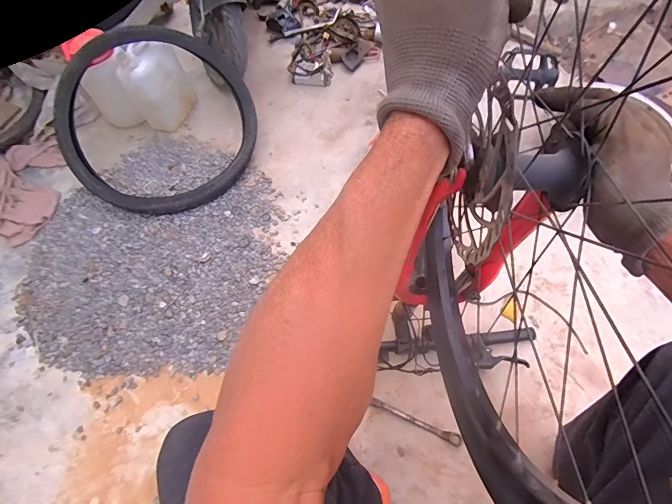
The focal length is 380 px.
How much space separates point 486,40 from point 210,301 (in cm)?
93.1

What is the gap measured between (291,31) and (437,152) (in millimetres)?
1540

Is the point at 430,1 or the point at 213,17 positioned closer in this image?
the point at 430,1

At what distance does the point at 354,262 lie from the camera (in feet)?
0.672

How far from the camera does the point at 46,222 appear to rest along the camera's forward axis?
111.0 cm

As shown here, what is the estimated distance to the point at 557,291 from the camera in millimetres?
958

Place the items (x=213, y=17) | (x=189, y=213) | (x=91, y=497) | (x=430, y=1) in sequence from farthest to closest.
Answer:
(x=213, y=17) > (x=189, y=213) > (x=91, y=497) > (x=430, y=1)

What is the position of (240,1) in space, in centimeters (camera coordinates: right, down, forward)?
(-28.4, -74.8, 112.5)

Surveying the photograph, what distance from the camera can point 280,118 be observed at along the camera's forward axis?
4.288ft

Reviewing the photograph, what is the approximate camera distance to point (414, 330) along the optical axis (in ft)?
2.522

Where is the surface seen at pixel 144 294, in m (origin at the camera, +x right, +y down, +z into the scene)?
(-0.503, 0.111, 0.992)

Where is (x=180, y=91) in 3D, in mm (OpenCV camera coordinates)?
(-513, -529, 1243)

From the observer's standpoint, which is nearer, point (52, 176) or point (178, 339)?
point (178, 339)

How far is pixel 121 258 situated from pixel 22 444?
474 millimetres

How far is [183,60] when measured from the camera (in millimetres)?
1359

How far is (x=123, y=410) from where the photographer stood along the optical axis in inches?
34.25

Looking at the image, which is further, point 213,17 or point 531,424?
point 213,17

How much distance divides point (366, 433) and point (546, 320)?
1.653ft

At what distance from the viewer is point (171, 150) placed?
1.255 metres

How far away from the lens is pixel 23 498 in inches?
31.39

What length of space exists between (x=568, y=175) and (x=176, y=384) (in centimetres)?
89.4

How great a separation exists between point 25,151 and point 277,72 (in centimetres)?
88.8

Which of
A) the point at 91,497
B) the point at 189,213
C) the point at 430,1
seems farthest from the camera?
the point at 189,213
